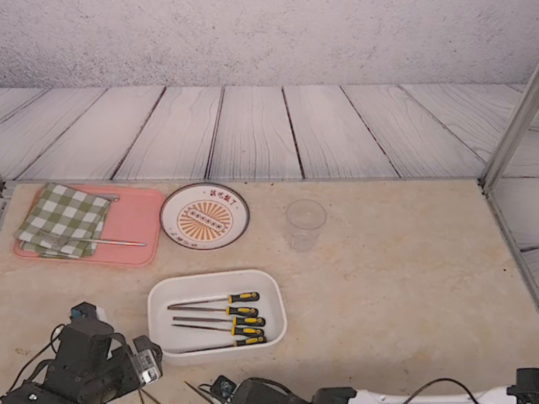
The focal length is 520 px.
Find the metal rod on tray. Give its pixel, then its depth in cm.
(99, 240), 112.0 cm
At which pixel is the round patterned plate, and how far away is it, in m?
(200, 216), 1.167 m
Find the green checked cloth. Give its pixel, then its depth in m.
(63, 221), 1.147 m
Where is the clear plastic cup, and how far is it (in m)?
(305, 218), 1.107 m
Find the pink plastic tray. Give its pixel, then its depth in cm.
(133, 226), 114.2 cm
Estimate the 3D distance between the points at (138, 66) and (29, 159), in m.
0.38
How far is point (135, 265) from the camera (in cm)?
108.0
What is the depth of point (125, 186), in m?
1.24
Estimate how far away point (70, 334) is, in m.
0.64
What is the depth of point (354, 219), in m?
1.17
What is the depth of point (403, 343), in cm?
96.8
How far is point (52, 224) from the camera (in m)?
1.14
